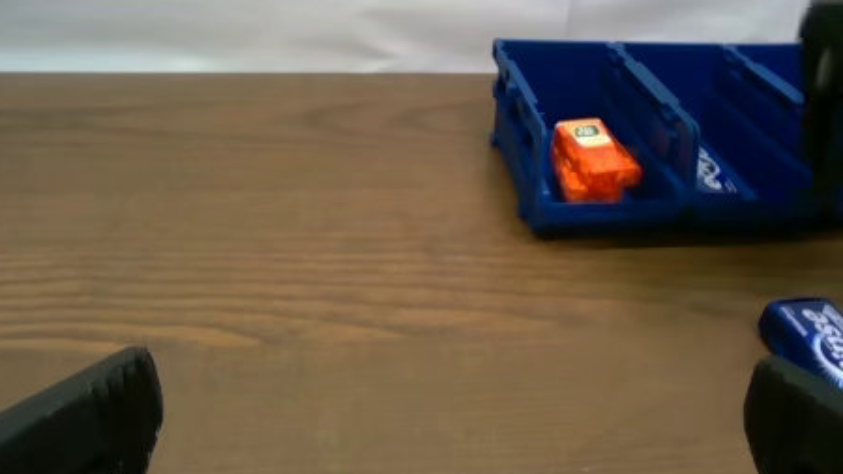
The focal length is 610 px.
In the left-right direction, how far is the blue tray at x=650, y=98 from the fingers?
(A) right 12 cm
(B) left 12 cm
A
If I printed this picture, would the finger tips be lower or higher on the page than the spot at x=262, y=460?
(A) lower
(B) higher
B
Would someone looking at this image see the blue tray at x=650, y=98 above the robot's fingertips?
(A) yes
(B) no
A
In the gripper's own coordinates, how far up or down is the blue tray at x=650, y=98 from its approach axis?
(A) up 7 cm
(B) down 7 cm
B
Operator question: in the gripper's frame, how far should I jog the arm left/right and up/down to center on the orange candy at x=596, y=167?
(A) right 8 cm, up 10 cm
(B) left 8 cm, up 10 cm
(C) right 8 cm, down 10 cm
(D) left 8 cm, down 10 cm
C
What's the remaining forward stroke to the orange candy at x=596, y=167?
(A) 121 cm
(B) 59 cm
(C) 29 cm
C
